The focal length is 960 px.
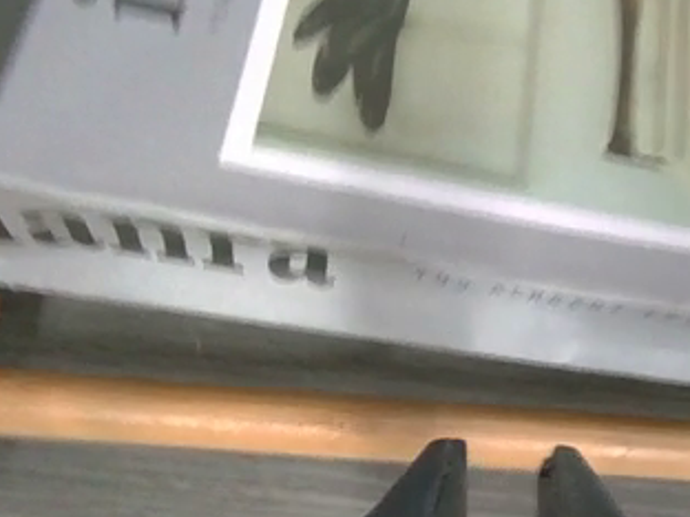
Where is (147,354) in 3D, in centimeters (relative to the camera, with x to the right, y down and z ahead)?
(-5.0, 2.6, 26.4)

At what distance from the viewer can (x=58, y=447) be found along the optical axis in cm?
26.2

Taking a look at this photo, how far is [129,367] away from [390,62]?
0.370 ft

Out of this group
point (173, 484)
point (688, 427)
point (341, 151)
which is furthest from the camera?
point (173, 484)

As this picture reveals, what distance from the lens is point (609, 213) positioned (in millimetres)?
189

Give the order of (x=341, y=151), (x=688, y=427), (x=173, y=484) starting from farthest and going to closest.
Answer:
(x=173, y=484), (x=688, y=427), (x=341, y=151)

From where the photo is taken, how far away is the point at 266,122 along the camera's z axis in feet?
0.636

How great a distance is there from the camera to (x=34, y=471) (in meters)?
0.261

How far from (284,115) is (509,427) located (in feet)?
0.284

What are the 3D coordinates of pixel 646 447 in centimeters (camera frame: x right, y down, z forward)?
(7.2, 4.5, 21.7)

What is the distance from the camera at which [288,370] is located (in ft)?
0.861

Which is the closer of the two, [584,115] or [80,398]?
[584,115]

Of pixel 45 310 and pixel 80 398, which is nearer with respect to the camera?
pixel 80 398

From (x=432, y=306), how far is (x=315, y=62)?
0.054 metres

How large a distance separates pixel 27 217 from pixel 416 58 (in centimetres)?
8.2

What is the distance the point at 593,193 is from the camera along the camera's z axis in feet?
0.628

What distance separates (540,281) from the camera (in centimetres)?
18.4

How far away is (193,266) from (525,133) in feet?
0.237

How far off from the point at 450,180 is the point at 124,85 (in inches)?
2.52

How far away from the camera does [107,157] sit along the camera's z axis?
18.8cm

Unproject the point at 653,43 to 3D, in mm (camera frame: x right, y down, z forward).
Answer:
(69, -48, 210)

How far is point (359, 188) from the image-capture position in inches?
7.45

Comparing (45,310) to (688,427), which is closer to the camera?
(688,427)
